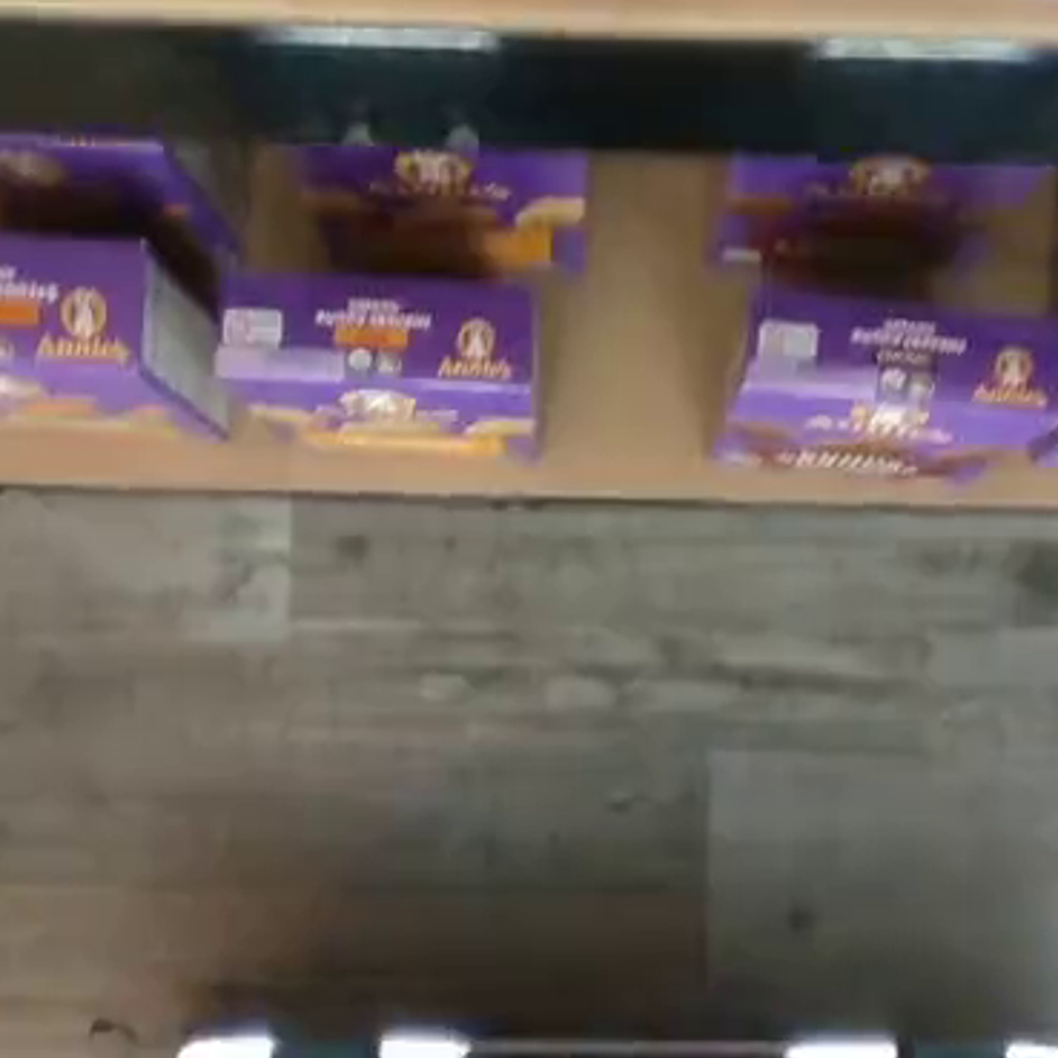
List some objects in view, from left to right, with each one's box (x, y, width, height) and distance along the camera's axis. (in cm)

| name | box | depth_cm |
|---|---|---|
| purple snack box | [218, 275, 321, 181] | 74.2 |
| purple snack box | [298, 146, 290, 132] | 84.6 |
| purple snack box | [717, 155, 338, 123] | 83.5 |

